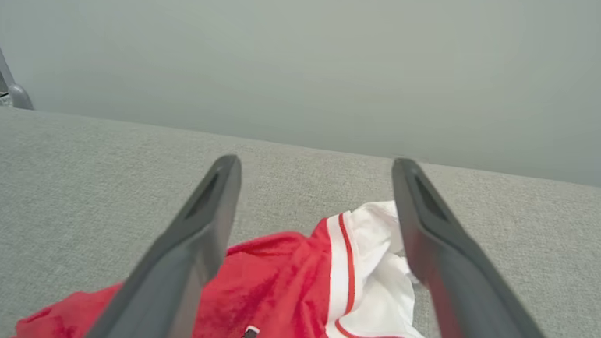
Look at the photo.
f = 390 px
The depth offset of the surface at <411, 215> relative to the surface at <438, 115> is -46.9 centimeters.
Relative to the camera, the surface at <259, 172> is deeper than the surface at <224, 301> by 15.1 centimeters.
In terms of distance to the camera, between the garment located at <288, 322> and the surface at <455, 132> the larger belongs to the surface at <455, 132>.
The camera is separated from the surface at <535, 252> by 30.6 centimeters.
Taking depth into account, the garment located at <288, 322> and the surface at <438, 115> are 43.7 centimeters apart.
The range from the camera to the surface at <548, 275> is 28.9 centimeters.
